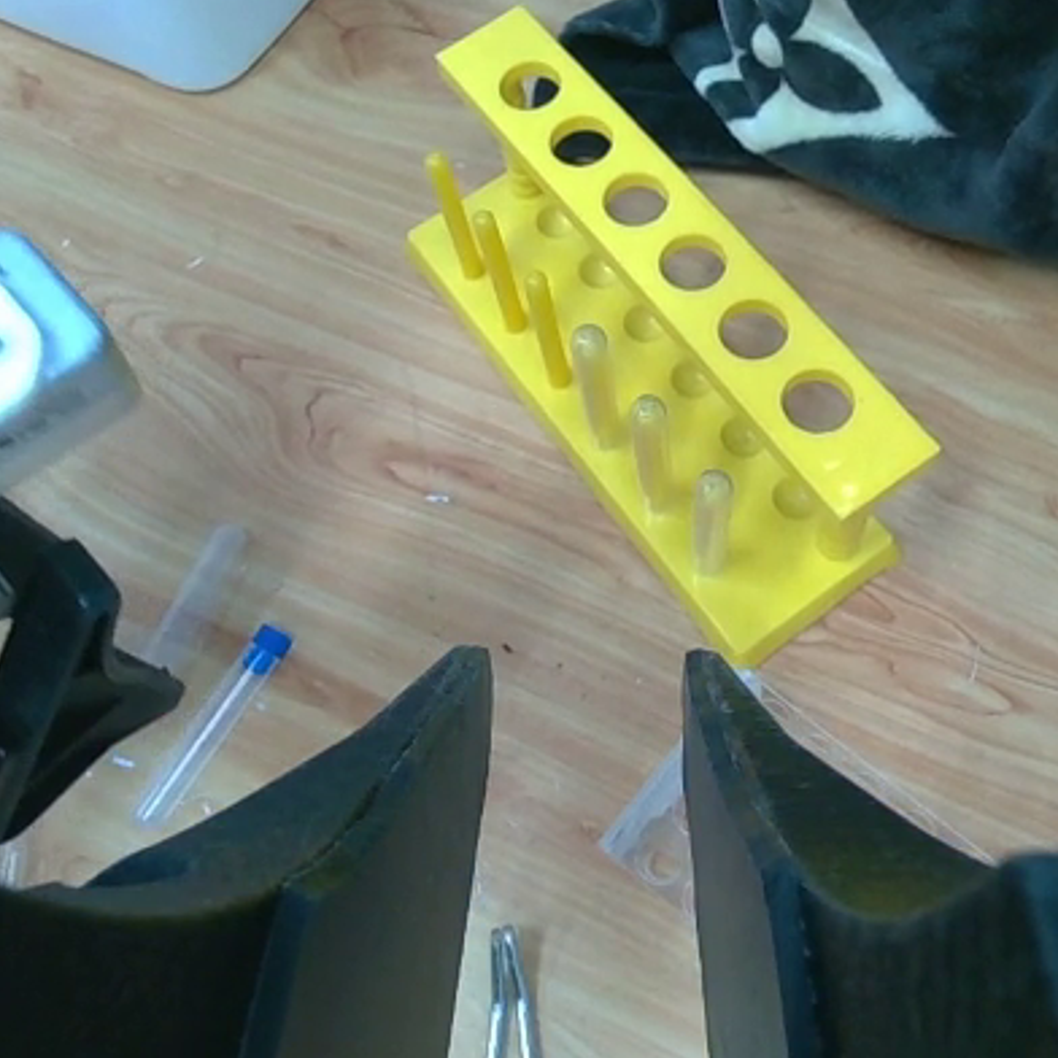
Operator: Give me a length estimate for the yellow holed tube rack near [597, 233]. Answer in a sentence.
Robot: A ruler laid along the yellow holed tube rack near [597, 233] would read about 245 mm.
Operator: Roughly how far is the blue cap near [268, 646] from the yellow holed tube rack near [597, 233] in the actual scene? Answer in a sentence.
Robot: As the crow flies, the blue cap near [268, 646] to the yellow holed tube rack near [597, 233] is 193 mm.
